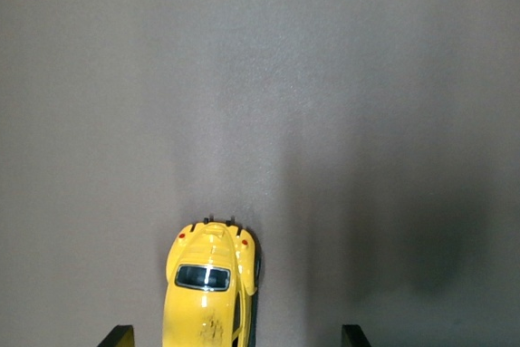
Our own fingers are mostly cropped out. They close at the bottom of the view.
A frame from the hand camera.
> left or right of the jaws: the yellow beetle car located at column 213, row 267
Left
